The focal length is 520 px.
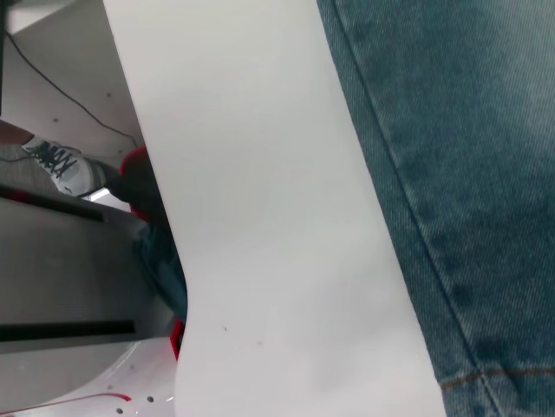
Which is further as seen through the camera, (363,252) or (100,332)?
(100,332)

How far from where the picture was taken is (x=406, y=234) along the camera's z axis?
0.691 feet

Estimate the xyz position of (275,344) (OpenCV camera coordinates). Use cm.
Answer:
(-0.3, 5.7, 22.4)

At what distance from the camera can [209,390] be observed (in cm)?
23.1

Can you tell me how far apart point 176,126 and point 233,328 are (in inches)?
4.01

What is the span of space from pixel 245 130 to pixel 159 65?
62mm

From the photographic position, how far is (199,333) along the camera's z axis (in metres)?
0.237

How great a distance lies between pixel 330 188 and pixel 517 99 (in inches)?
3.16

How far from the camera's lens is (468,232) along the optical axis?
20.2cm

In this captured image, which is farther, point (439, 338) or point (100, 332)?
point (100, 332)

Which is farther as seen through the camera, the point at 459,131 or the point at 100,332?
the point at 100,332

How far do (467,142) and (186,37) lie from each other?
14.7cm

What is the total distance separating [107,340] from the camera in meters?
0.528

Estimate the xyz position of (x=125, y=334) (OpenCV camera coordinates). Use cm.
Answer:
(-16.6, 13.0, 55.5)

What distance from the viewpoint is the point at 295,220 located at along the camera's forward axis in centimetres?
23.0

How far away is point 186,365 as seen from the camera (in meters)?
0.237

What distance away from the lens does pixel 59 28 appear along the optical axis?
62.5cm
